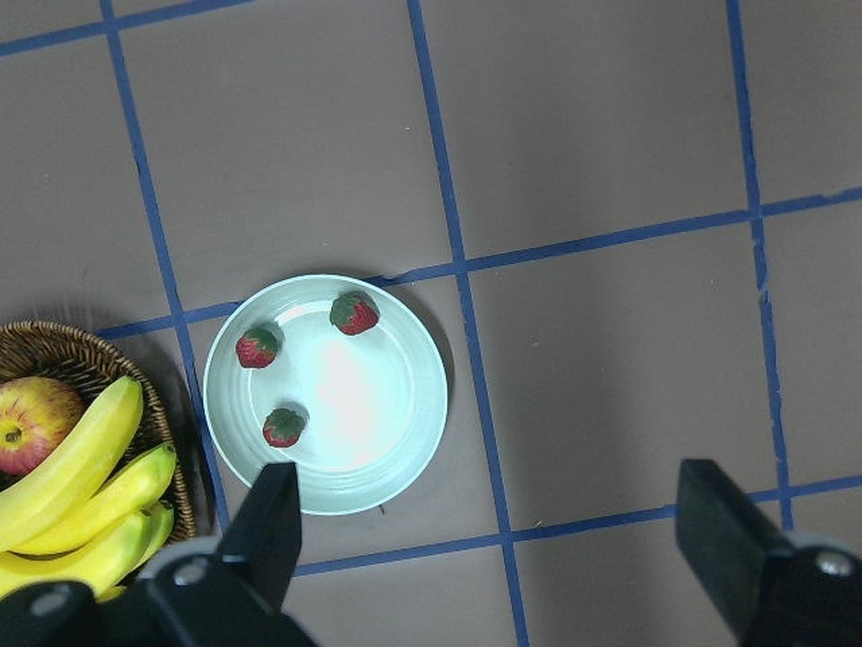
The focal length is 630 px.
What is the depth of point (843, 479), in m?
0.530
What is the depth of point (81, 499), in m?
0.470
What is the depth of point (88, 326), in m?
0.527
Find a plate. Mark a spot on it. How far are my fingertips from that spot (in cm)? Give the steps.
Where the fingertips would meet: at (487, 474), depth ≈ 15.9 cm
Plate: at (371, 411), depth ≈ 52.6 cm
Ahead = object depth - fingertip depth = 52.6 - 15.9 = 36.7 cm
Right of the fingertips ≈ -7.1 cm
Down from the fingertips ≈ 3.7 cm
Straight-line distance = √(ahead² + right² + down²) = √(36.7² + (-7.1)² + 3.7²) = 37.6 cm
